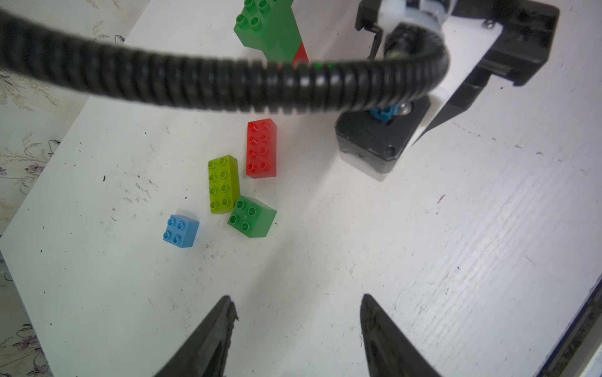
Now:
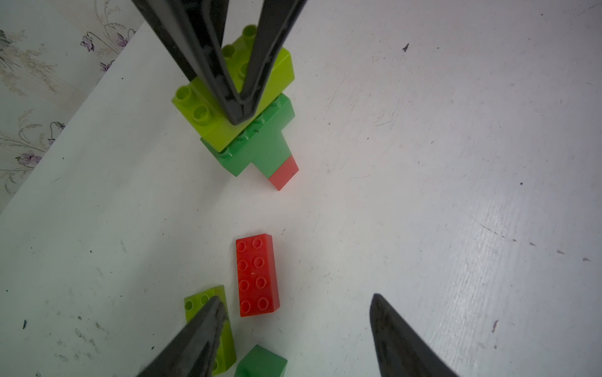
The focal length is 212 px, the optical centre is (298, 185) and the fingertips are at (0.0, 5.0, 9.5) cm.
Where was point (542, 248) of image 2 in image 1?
[502, 142]
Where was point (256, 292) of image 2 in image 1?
[258, 158]
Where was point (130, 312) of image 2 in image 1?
[171, 174]
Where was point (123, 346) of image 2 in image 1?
[166, 195]
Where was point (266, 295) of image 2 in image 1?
[266, 160]
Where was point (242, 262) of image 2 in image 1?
[252, 138]
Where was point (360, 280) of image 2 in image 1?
[340, 161]
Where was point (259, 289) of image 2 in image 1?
[261, 156]
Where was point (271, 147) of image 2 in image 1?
[287, 28]
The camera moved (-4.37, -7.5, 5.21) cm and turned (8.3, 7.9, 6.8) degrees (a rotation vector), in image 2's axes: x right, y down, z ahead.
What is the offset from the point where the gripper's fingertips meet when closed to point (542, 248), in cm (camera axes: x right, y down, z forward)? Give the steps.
Match in image 1: (502, 142)
Lens distortion: small
With the camera's turn undone = (502, 142) rotated by (-8.3, -7.9, -6.8) degrees = (444, 157)
Shift in x = 444 - 542 = -98 px
Pixels from centre = 444 - 298 = 146 px
Depth = (focal length · move right - pixels from centre · move ahead) / shift = (212 · (-4.37) - 146 · 5.21) / (-98) = (-926.44 - 760.66) / (-98) = -1687.1 / (-98) = 17.2 cm
Right of the camera ≈ 19.9 cm
Down from the camera ≈ 4.8 cm
From the fingertips = (right, down, depth) - fingertips = (19.9, 4.8, 17.2) - (0.0, 5.0, 9.5) = (19.9, -0.2, 7.7) cm
Between the fingers? no
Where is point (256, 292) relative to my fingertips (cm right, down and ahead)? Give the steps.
Match in image 1: (258, 158)
Lens distortion: small, but non-square pixels can throw off triangulation
Depth ≈ 19.1 cm
Right of the camera ≈ -3.8 cm
Down from the camera ≈ 9.0 cm
From the fingertips = (right, down, depth) - fingertips = (-3.8, 9.0, 19.1) - (0.0, 5.0, 9.5) = (-3.8, 4.0, 9.6) cm
Between the fingers? no
